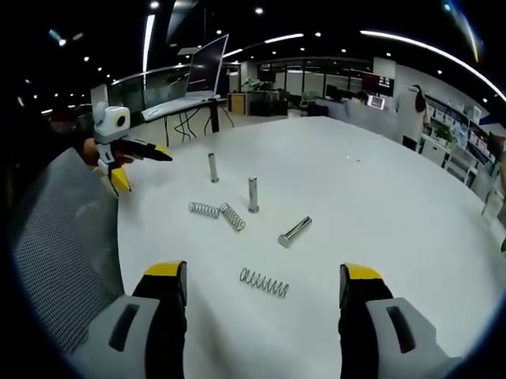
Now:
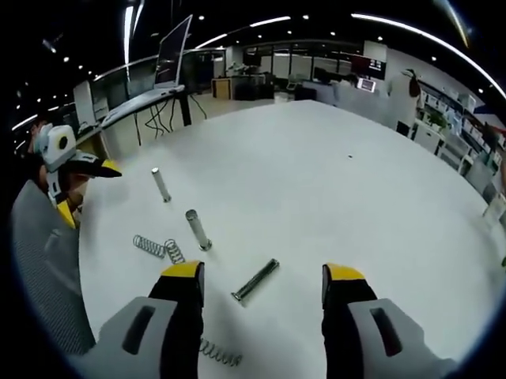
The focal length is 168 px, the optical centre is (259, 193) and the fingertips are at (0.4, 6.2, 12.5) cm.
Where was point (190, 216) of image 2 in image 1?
[251, 178]
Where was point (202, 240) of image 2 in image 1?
[254, 202]
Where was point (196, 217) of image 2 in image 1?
[256, 180]
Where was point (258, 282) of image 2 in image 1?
[298, 230]
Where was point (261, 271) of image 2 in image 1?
[300, 223]
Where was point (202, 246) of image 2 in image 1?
[252, 209]
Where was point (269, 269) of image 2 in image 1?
[305, 223]
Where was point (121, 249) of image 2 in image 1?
[173, 213]
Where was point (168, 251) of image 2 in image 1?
[223, 213]
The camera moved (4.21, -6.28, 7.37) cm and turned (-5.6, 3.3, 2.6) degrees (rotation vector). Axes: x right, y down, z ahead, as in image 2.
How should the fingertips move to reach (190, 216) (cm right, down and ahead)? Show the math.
Match in image 1: (251, 178)
Lens distortion: small
Corrected for the turn = (251, 178) rotated by (5.6, -3.3, -2.6) degrees = (240, 162)
Parallax in y = 162 - 216 = -54 px
Pixels from centre = 162 - 193 = -31 px
Depth = (focal length · move down - pixels from centre · move ahead) / parallax = (168 · (-6.28) - (-31) · 7.37) / (-54) = (-1055.04 - (-228.47)) / (-54) = -826.57 / (-54) = 15.3 cm
Right of the camera ≈ -6.7 cm
Down from the camera ≈ 2.3 cm
From the fingertips = (right, down, depth) - fingertips = (-6.7, 2.3, 15.3) - (0.4, 6.2, 12.5) = (-7.1, -3.9, 2.8) cm
Between the fingers? no
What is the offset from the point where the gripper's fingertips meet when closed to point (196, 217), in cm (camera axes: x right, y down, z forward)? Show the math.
Match in image 1: (256, 180)
Lens distortion: small
Corrected for the turn = (256, 180) rotated by (5.6, -3.3, -2.6) degrees = (245, 164)
Parallax in y = 164 - 217 = -53 px
Pixels from centre = 164 - 193 = -29 px
Depth = (focal length · move down - pixels from centre · move ahead) / parallax = (168 · (-6.28) - (-29) · 7.37) / (-53) = (-1055.04 - (-213.73)) / (-53) = -841.31 / (-53) = 15.9 cm
Right of the camera ≈ -6.3 cm
Down from the camera ≈ 2.4 cm
From the fingertips = (right, down, depth) - fingertips = (-6.3, 2.4, 15.9) - (0.4, 6.2, 12.5) = (-6.7, -3.8, 3.4) cm
Between the fingers? no
